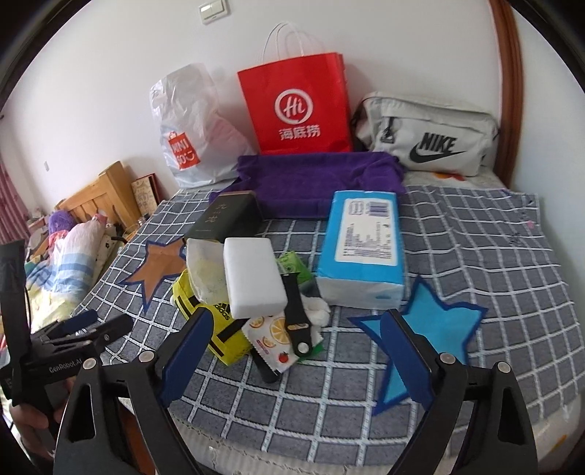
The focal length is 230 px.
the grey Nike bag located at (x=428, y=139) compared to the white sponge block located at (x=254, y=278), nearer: The white sponge block
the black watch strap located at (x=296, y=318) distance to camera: 227 mm
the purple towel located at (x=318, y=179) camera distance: 460 mm
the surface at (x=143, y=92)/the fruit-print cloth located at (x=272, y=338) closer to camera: The fruit-print cloth located at (x=272, y=338)
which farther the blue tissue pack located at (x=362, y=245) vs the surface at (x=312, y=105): The surface at (x=312, y=105)
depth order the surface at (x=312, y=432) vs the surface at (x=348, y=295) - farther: The surface at (x=348, y=295)
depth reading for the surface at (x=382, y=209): 272 mm
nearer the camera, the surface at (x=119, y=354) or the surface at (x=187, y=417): The surface at (x=187, y=417)
